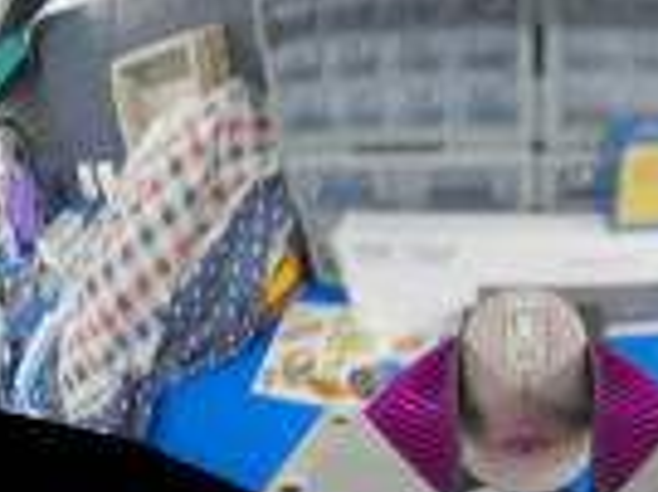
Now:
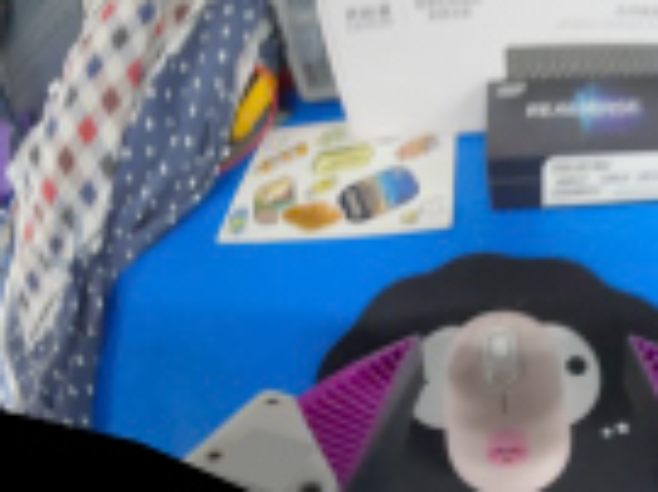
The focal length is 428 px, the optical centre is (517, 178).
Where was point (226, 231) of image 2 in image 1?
[259, 383]
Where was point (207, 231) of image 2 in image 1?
[242, 379]
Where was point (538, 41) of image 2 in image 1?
[502, 281]
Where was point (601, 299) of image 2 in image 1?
hidden
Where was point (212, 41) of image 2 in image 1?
[247, 232]
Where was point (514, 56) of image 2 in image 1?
[483, 289]
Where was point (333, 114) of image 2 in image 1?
[345, 300]
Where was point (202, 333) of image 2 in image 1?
[241, 456]
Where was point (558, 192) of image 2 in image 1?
hidden
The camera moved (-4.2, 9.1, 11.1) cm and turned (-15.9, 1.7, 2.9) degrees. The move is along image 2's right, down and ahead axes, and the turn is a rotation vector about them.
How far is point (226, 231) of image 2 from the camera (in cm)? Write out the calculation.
Same point in image 1: (259, 383)
Lens distortion: too large to triangulate
Depth by eye: about 30.3 cm
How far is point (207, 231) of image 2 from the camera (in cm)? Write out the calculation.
Same point in image 1: (242, 379)
Lens distortion: too large to triangulate
Depth by eye: about 30.4 cm
